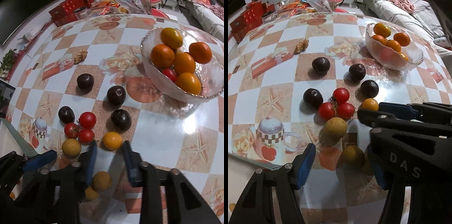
The yellow cherry tomato at x=370, y=104 has a depth from the camera of 5.3 inches.
In the real scene, the yellow cherry tomato at x=370, y=104 and the gold wrapper at x=301, y=45 are separated by 6.5 inches, point to point.
The gold wrapper at x=301, y=45 appears at a camera distance of 6.5 inches.
